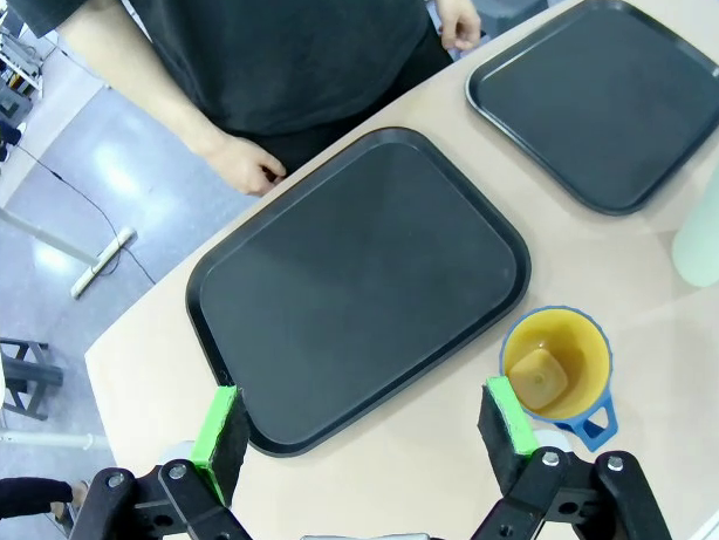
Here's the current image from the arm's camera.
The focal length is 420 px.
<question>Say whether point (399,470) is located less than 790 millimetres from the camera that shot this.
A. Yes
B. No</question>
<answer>A. Yes</answer>
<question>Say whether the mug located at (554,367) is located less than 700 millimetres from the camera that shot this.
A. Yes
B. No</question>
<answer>A. Yes</answer>
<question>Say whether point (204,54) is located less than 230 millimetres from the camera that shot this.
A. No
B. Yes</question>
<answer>A. No</answer>
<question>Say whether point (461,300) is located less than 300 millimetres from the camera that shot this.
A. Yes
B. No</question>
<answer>B. No</answer>
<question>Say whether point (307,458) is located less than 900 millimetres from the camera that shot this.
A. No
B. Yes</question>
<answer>B. Yes</answer>
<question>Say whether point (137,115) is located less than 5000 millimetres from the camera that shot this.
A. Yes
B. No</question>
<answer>A. Yes</answer>
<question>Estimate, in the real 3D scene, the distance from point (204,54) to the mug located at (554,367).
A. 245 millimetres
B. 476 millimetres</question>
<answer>B. 476 millimetres</answer>
